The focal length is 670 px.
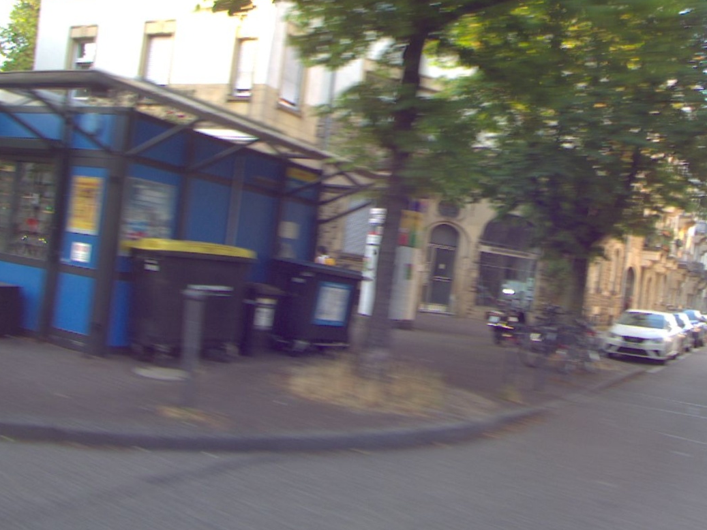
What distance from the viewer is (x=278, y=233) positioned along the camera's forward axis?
9.89 m

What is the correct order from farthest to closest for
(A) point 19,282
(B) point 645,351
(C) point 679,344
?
1. (C) point 679,344
2. (B) point 645,351
3. (A) point 19,282

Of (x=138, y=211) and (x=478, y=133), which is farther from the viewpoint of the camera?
(x=138, y=211)

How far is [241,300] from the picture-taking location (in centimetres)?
813

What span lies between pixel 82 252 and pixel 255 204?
2362 millimetres

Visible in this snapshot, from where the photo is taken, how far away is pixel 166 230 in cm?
832

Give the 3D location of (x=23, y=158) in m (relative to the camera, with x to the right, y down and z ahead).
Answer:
(-3.86, -1.21, 8.57)

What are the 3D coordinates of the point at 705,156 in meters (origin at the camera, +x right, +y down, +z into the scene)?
(6.98, -2.10, 12.67)

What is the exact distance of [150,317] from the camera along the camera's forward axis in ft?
25.0

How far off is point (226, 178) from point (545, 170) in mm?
5525

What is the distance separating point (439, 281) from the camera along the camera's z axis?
23.6 m

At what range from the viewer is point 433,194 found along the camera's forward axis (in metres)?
7.81

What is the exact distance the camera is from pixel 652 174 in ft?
47.2

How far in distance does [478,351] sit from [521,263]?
514 inches

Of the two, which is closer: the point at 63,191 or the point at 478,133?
the point at 478,133

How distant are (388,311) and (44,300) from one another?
12.8 feet

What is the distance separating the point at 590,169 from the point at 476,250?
1168cm

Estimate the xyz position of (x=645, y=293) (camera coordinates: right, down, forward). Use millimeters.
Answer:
(17735, 1644, 38907)

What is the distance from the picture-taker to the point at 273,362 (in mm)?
8488

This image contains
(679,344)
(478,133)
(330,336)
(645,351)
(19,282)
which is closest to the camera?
(478,133)

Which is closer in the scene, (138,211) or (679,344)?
(138,211)

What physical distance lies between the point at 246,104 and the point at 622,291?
867 inches

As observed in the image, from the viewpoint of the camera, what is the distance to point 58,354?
7727 mm
